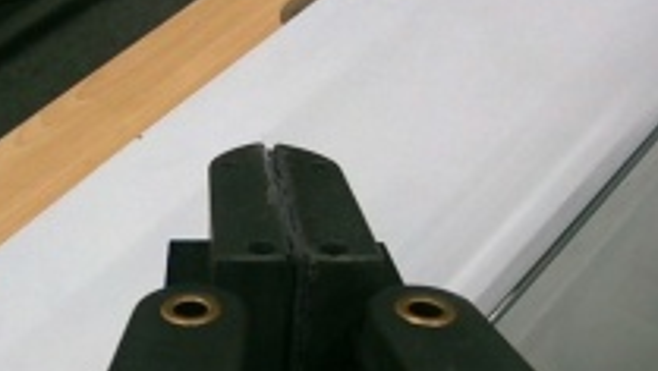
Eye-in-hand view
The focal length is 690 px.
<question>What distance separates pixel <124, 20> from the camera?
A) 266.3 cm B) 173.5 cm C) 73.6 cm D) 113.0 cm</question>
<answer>B</answer>
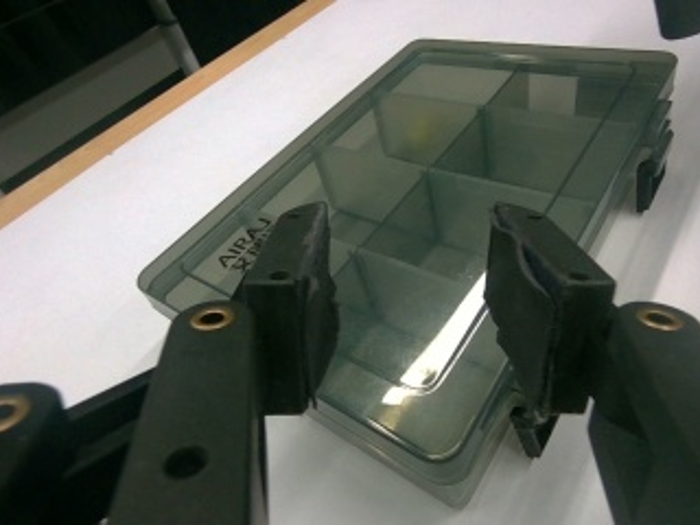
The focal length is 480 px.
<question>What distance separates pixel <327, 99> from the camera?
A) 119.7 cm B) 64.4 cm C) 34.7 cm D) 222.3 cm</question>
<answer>C</answer>
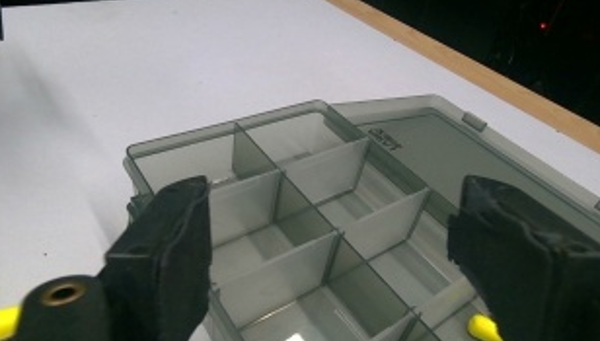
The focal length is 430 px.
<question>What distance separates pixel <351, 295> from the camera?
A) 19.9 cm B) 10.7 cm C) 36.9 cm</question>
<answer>A</answer>
